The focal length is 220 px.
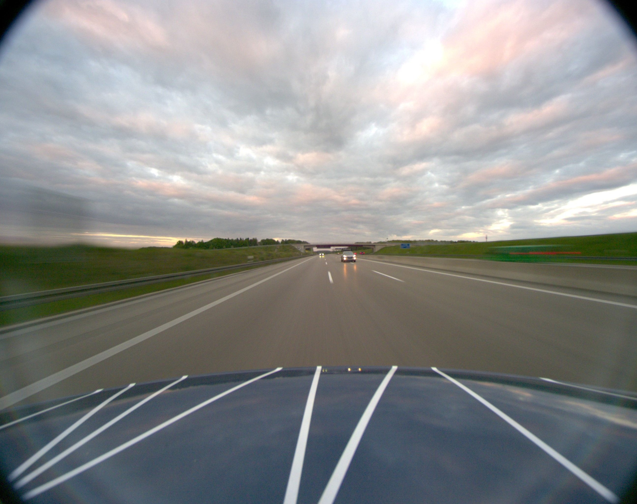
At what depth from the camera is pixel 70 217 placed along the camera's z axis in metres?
7.31

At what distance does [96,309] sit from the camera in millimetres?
7024

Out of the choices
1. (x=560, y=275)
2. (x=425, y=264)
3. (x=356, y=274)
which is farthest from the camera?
(x=425, y=264)

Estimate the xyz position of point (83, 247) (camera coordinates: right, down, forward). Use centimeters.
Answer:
(-1178, -32, 1116)

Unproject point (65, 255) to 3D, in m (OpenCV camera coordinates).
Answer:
(-8.06, 0.02, 7.11)

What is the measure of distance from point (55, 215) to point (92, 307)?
3.06 m

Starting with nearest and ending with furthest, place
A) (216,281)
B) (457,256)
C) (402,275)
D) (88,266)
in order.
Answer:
1. (88,266)
2. (216,281)
3. (402,275)
4. (457,256)

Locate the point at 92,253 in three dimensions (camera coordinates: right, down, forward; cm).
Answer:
(-1144, -7, 1124)

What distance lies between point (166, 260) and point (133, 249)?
194 centimetres

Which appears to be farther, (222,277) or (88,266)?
(222,277)

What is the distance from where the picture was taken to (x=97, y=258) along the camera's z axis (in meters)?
11.2

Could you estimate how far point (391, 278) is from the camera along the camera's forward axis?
1350 cm

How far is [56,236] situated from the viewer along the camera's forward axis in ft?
22.9

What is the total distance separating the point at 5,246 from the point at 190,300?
23.1ft

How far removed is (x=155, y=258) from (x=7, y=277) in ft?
23.1

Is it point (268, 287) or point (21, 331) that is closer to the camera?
point (21, 331)

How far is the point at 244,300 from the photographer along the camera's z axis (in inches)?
323

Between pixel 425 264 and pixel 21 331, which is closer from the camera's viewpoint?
pixel 21 331

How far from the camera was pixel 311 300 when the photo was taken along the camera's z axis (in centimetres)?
790

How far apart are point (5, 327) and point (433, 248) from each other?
75601mm

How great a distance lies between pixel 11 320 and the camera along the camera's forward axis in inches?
222

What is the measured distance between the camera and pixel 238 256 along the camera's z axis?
27.9 m

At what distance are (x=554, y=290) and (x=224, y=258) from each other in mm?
24428
